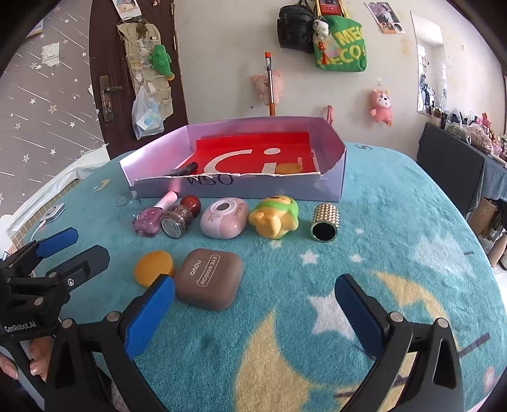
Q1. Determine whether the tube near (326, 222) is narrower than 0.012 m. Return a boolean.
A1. False

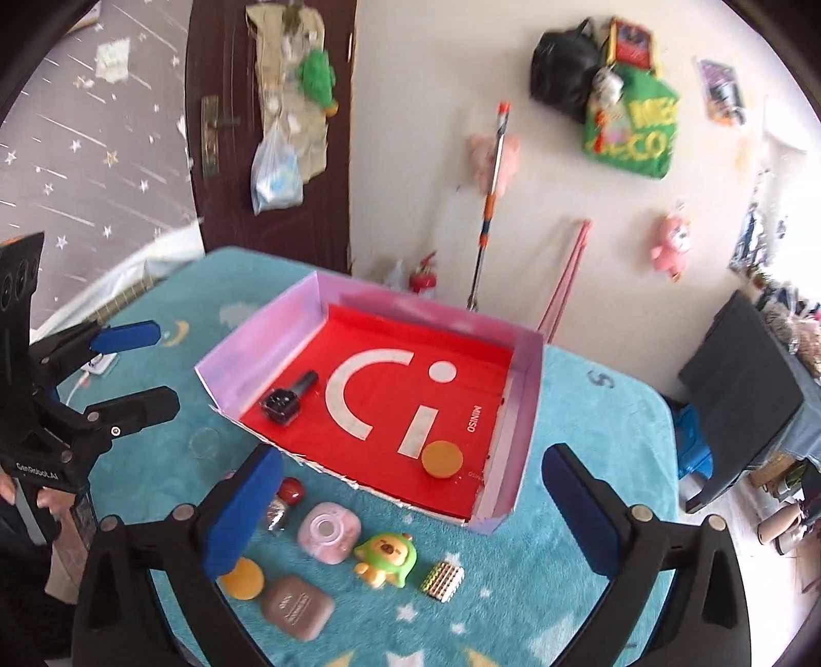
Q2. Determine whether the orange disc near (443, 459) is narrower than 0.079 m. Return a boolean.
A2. True

